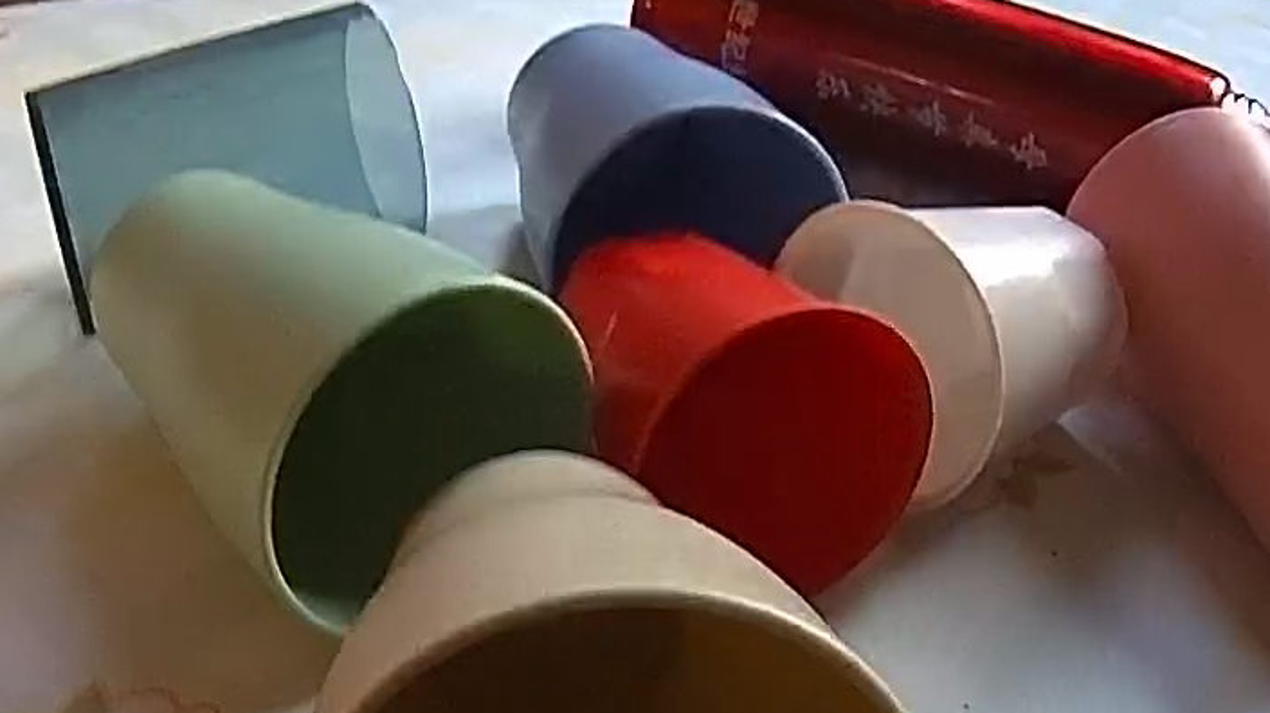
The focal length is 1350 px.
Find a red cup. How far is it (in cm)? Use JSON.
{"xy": [764, 409], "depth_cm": 25.2}
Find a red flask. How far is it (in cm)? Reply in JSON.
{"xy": [984, 92], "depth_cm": 37.6}
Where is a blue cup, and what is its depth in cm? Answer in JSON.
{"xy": [633, 132], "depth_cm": 28.0}
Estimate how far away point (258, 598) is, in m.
0.27
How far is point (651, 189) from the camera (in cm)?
28.6
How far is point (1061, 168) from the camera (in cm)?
36.8
